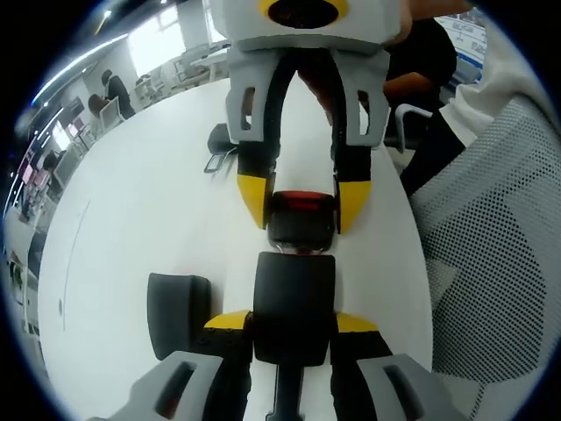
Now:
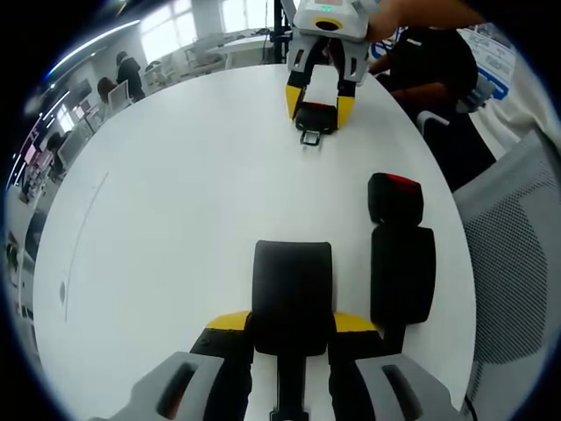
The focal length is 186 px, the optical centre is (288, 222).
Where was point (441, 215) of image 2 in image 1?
[383, 229]
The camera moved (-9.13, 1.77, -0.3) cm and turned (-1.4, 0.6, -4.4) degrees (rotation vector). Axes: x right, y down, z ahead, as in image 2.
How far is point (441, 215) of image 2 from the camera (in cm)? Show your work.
Same point in image 1: (383, 229)
Lens distortion: too large to triangulate
Depth ≈ 16.1 cm
